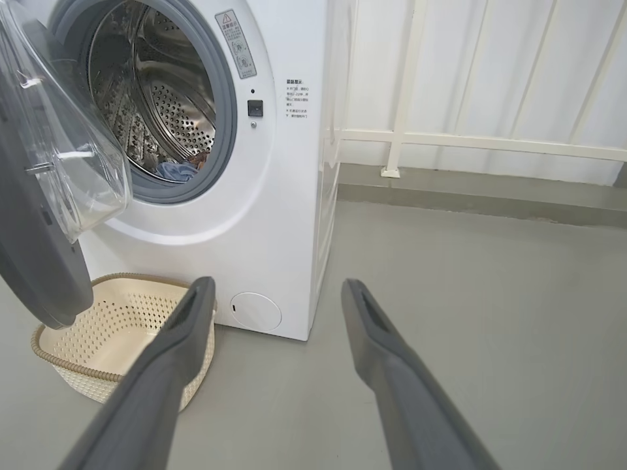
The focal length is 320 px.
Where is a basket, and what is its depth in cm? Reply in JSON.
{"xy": [93, 350], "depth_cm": 62.5}
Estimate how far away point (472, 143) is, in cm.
107.4
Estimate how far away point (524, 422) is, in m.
0.48
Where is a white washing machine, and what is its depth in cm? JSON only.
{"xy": [130, 123], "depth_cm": 71.0}
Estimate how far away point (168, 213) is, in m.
0.57
